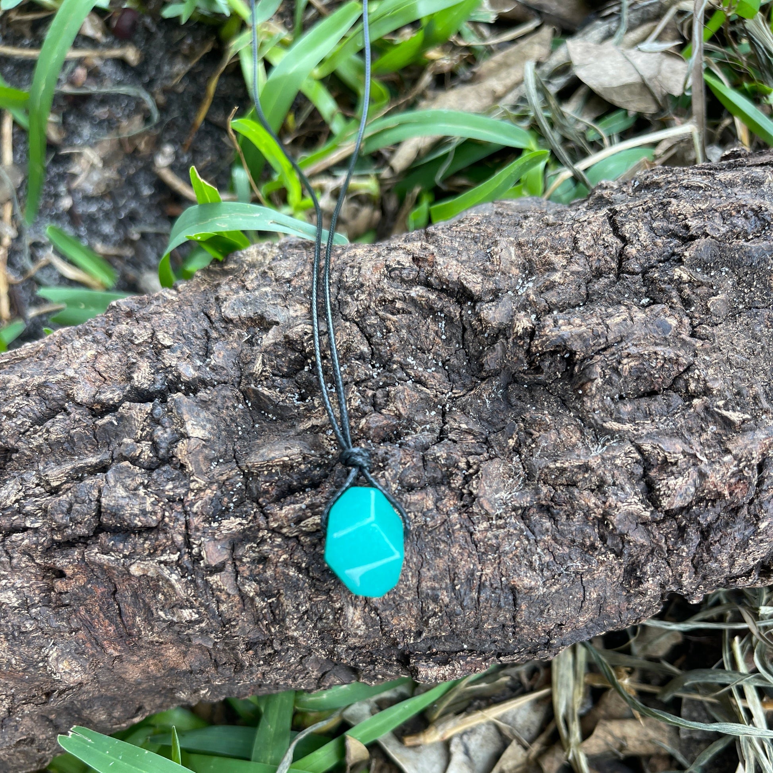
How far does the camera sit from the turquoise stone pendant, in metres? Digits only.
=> 0.178
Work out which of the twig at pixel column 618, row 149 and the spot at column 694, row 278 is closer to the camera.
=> spot at column 694, row 278
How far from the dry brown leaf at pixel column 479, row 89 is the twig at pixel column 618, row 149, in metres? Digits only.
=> 0.051
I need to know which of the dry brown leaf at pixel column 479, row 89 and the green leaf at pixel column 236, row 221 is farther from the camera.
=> dry brown leaf
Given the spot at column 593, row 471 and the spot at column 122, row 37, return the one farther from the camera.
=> spot at column 122, row 37
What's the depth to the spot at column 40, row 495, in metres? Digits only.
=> 0.192
